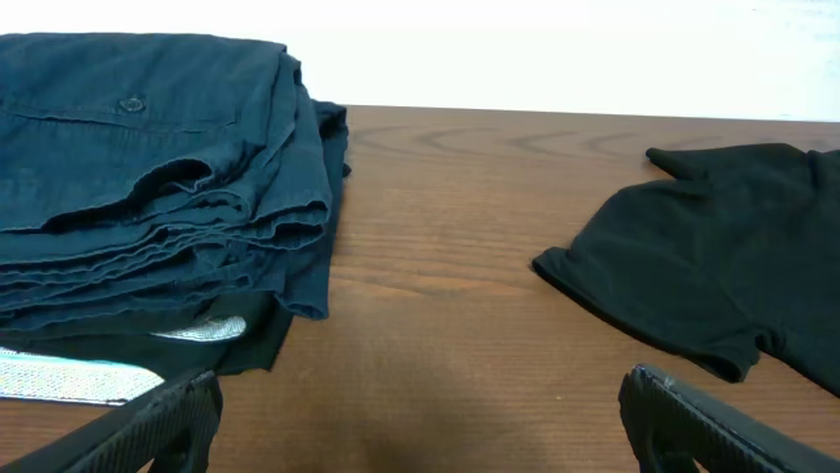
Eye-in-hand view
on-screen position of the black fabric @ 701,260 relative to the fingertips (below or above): Above.
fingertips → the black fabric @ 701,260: 34.4 centimetres.
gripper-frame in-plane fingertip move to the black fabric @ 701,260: 23.0 centimetres to the right, then 9.9 centimetres down.
